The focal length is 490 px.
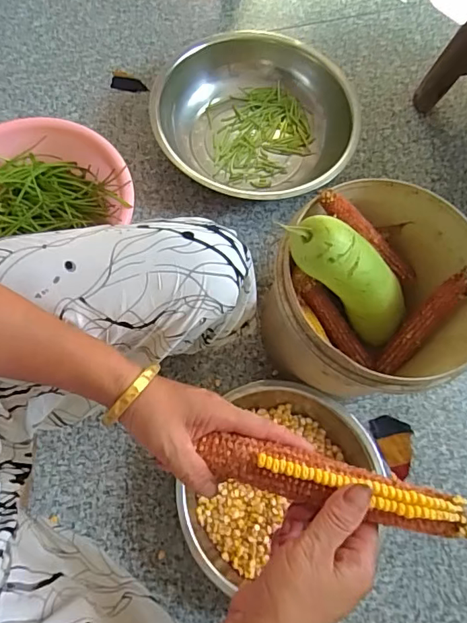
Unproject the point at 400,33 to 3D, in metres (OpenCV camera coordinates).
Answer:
(0.383, -0.654, 1.113)

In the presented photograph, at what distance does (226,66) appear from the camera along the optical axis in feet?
3.014

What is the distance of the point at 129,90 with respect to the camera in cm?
96.5

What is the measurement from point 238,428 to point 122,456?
43.9 cm

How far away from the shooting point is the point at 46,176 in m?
0.822

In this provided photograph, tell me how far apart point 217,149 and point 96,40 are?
39.6cm

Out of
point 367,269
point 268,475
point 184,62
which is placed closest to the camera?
point 268,475

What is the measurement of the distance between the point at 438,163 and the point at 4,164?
84.2 cm

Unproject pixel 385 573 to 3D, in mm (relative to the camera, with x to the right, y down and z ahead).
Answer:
(206, 360, 749)

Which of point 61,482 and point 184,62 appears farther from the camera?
point 184,62

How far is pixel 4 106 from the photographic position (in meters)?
0.915

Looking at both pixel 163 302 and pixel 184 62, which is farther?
pixel 184 62

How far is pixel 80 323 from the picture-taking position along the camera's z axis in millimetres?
370

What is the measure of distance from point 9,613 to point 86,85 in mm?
934

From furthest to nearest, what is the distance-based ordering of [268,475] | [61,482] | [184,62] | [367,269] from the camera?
[184,62]
[61,482]
[367,269]
[268,475]

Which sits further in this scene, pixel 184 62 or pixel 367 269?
pixel 184 62

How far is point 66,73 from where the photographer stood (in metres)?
0.961

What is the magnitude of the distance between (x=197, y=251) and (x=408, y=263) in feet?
1.550

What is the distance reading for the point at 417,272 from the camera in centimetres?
74.5

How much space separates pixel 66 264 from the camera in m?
0.364

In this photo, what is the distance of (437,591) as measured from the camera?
0.752m

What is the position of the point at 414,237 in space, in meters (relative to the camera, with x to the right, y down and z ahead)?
(0.255, -0.113, 0.718)

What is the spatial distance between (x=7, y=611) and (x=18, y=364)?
0.170 m
